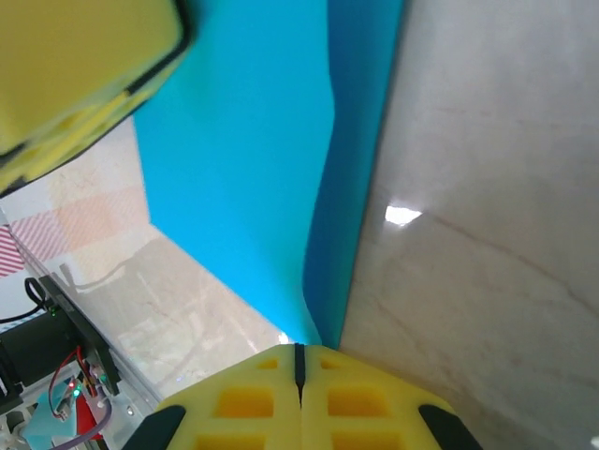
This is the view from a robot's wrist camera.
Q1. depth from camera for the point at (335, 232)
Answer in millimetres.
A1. 75 mm

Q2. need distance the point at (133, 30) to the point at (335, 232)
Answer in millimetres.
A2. 53 mm

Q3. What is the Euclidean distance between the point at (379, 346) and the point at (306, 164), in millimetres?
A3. 43 mm

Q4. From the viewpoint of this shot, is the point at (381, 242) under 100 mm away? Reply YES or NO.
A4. YES

